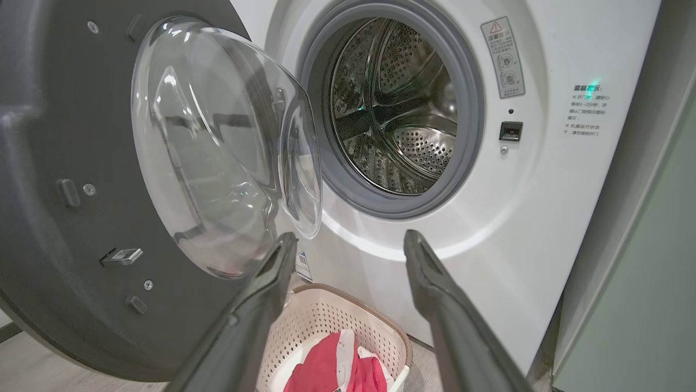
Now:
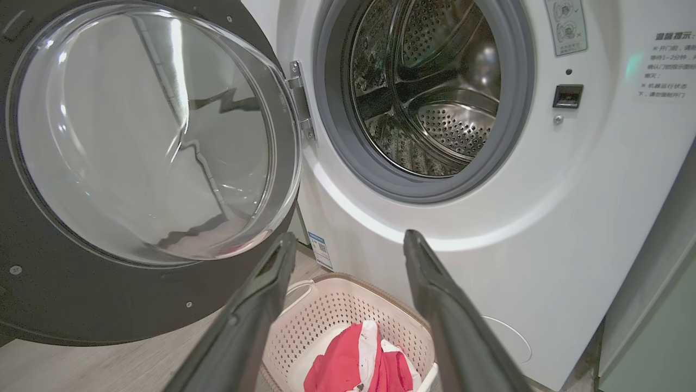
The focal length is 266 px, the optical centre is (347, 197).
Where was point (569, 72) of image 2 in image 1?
[511, 111]
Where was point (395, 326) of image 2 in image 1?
[370, 333]
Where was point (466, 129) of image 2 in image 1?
[437, 150]
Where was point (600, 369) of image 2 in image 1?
[554, 369]
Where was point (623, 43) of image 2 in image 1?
[550, 91]
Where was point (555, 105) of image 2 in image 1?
[501, 138]
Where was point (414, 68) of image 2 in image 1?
[390, 94]
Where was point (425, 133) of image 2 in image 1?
[400, 152]
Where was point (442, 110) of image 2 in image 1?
[416, 132]
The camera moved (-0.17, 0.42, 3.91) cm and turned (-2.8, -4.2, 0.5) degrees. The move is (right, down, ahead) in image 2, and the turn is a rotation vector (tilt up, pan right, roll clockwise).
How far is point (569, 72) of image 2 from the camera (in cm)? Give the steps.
Same point in image 1: (511, 111)
Lens distortion: too large to triangulate
Depth by eye ~ 24.4 cm
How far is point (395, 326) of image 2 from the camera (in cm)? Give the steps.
Same point in image 1: (370, 333)
Lens distortion: small
With the camera's turn undone = (370, 333) rotated by (2.8, 4.2, -0.5) degrees = (390, 318)
Shift in y = 318 - 326 = -8 px, too small to triangulate
Depth by eye ~ 50.0 cm
